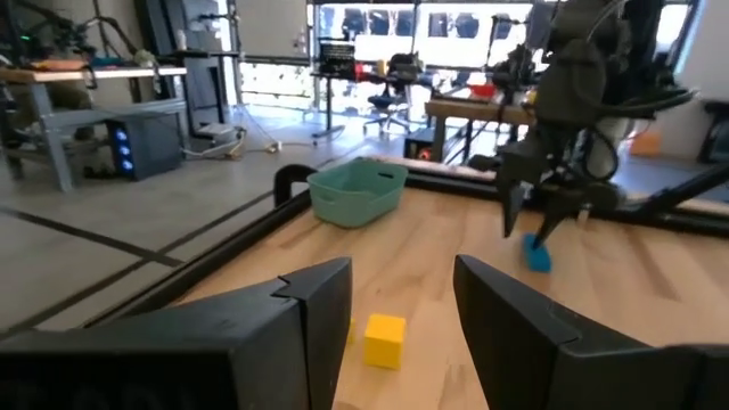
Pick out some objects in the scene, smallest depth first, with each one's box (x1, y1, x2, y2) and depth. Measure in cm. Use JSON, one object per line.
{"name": "yellow cube", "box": [364, 314, 406, 369], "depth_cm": 29.5}
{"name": "wooden workbench", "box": [179, 189, 729, 410], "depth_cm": 42.3}
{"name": "green plastic basket", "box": [308, 159, 408, 228], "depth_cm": 51.0}
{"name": "wooden workbench", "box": [425, 96, 534, 163], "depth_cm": 182.4}
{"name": "wooden workbench", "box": [0, 67, 187, 83], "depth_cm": 254.9}
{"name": "black computer tower", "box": [403, 129, 434, 161], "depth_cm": 267.2}
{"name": "black computer tower", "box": [106, 114, 182, 181], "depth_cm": 303.5}
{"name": "office chair", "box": [363, 54, 417, 134], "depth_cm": 421.7}

